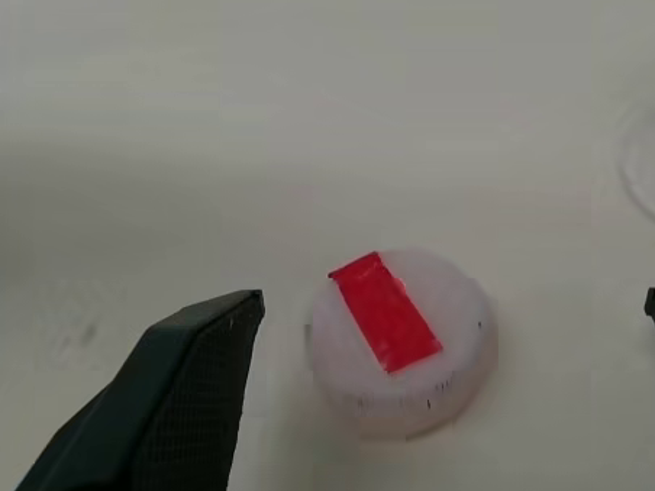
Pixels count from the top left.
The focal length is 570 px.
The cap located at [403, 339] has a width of 3.7 cm.
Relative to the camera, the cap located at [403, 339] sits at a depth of 10.8 cm.
